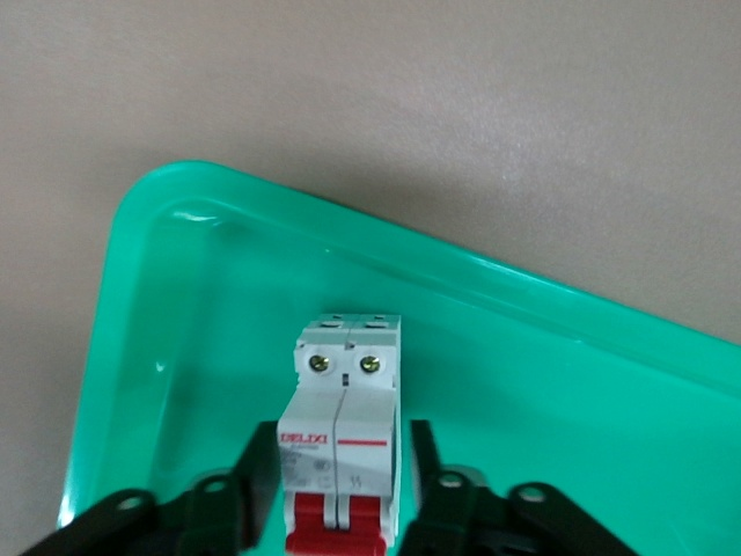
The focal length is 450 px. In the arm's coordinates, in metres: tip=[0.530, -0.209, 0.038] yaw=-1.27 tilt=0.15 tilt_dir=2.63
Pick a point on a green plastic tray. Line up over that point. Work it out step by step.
Green plastic tray: at (556, 383)
Where the gripper would land: (343, 442)
Error right in the picture ≈ 0.087 m
Error up in the picture ≈ 0.007 m
Picture right, in the arm's axes = (cos(yaw), sin(yaw)) = (cos(-1.27), sin(-1.27)) = (0.296, -0.955)
Picture up, in the arm's axes = (-sin(yaw), cos(yaw)) = (0.955, 0.296)
Move = error right × picture right + error up × picture up = 0.087 × (0.296, -0.955) + 0.007 × (0.955, 0.296) = (0.032, -0.081) m
New position = tip + move = (0.530, -0.209) + (0.032, -0.081) = (0.562, -0.290) m
Length of the move = √(0.032² + (-0.081)²) = 0.087 m
Lined up already (within 0.02 m)? 0.087 ≥ 0.02, so no
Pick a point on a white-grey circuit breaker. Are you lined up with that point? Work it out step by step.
White-grey circuit breaker: at (344, 445)
Where the gripper would land: (343, 442)
Error right in the picture ≈ 0.004 m
Error up in the picture ≈ 0.014 m
Picture right, in the arm's axes = (cos(yaw), sin(yaw)) = (cos(-1.27), sin(-1.27)) = (0.296, -0.955)
Picture up, in the arm's axes = (-sin(yaw), cos(yaw)) = (0.955, 0.296)
Move = error right × picture right + error up × picture up = 0.004 × (0.296, -0.955) + 0.014 × (0.955, 0.296) = (0.015, 0.000) m
New position = tip + move = (0.530, -0.209) + (0.015, 0.000) = (0.545, -0.209) m
Length of the move = √(0.015² + 0.000²) = 0.015 m
Lined up (within 0.02 m)? 0.015 < 0.02, so yes
